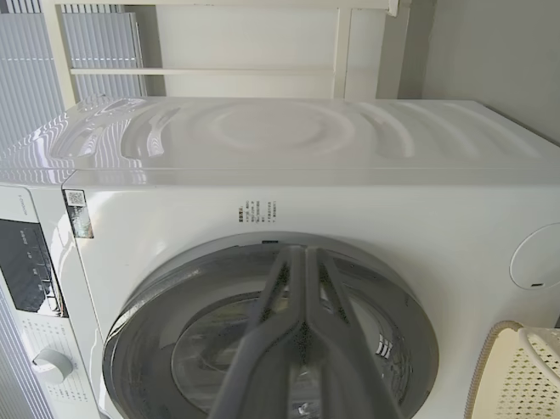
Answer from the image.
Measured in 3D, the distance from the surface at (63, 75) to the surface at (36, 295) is 72.2 cm.
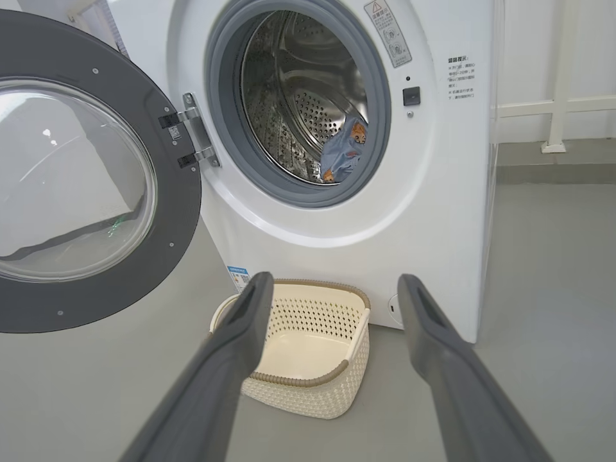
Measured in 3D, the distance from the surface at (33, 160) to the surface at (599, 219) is 116.8 cm.
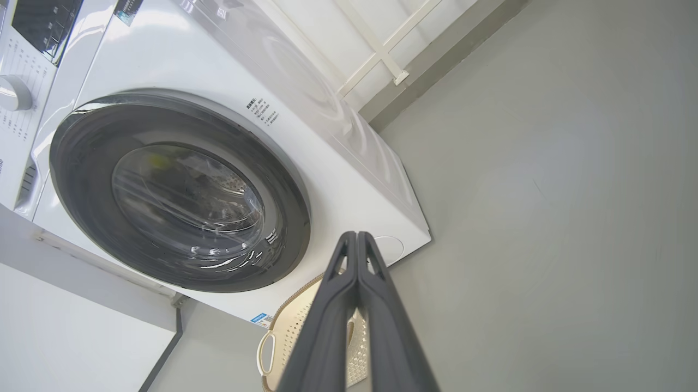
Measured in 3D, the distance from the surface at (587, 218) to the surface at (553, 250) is 7.1 cm.
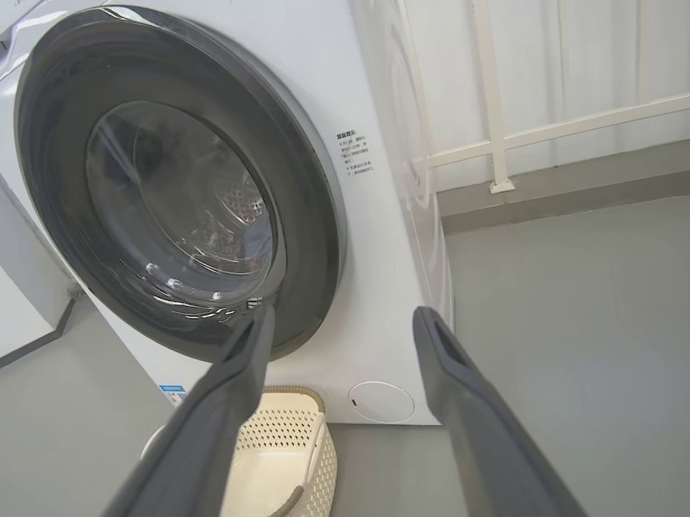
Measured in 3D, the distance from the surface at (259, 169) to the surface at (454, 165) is 87.4 cm.
